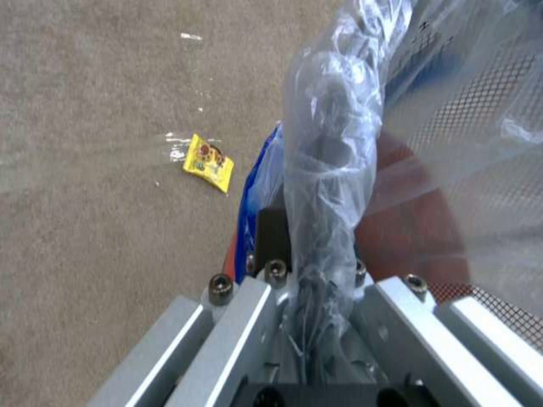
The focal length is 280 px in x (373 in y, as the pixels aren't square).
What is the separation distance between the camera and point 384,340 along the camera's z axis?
8.0cm

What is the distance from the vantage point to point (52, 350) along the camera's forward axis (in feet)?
1.106

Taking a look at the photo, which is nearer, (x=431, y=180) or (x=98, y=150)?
(x=431, y=180)

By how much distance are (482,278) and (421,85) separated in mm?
114

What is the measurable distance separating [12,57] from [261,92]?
1.341 feet

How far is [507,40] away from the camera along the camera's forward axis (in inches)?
5.75

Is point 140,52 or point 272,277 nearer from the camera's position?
point 272,277

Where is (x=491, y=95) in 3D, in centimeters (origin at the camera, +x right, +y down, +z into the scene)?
(13.3, -4.8, 16.5)

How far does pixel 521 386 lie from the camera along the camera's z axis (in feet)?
0.200

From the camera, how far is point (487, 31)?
5.77 inches

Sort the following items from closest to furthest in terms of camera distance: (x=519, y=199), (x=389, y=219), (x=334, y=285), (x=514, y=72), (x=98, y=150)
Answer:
(x=334, y=285)
(x=514, y=72)
(x=519, y=199)
(x=389, y=219)
(x=98, y=150)

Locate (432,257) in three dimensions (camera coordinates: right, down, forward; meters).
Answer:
(0.128, 0.033, 0.217)

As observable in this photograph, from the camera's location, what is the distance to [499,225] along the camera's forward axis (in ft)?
0.610

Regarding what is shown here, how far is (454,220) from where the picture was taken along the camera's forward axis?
0.672 feet

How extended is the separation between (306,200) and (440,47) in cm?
12.0

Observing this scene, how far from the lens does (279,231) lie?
4.36 inches

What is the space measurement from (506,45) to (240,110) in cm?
45.7
